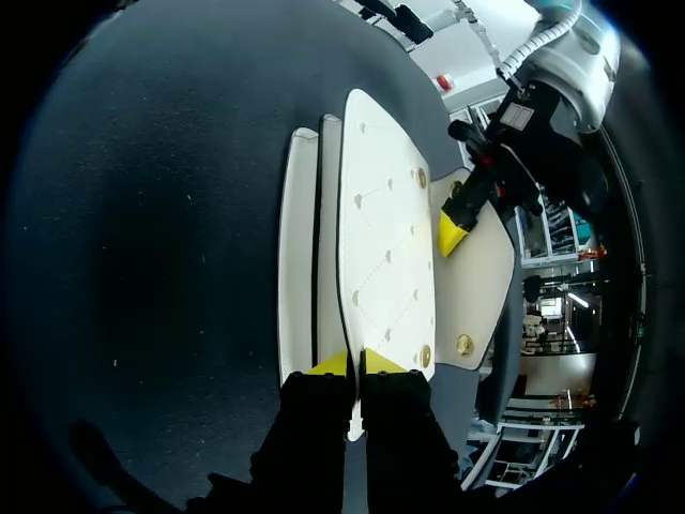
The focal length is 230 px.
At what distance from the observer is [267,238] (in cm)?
13.3

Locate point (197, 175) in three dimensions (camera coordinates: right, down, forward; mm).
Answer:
(-93, -54, 102)

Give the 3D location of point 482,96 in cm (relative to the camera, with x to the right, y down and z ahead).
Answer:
(195.8, -260.7, 234.2)

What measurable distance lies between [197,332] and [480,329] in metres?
0.20

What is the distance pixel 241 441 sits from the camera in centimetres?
9.8

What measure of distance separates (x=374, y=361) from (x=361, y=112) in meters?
0.14

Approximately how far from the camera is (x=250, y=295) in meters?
0.12

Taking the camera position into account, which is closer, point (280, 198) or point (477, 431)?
point (280, 198)

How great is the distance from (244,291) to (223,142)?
9.7 centimetres

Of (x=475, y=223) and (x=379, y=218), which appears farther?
(x=475, y=223)

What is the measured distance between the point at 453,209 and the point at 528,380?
5.28 meters

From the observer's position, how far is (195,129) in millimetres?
98

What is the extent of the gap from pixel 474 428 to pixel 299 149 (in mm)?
1966

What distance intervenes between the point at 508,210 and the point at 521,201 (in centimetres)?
1.7

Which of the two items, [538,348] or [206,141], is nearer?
[206,141]

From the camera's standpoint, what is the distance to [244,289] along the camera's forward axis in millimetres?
120

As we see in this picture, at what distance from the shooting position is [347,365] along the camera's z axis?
0.296 feet

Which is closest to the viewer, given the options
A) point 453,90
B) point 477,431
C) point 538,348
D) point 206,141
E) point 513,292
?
point 206,141

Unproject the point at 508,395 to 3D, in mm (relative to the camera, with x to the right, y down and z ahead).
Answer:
(856, 722, 890)

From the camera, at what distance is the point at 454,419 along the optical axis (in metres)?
0.32

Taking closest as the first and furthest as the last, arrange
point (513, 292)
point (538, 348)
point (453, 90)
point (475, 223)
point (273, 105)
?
point (273, 105)
point (475, 223)
point (513, 292)
point (453, 90)
point (538, 348)

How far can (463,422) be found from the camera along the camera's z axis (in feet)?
1.17

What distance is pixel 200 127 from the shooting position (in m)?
0.10
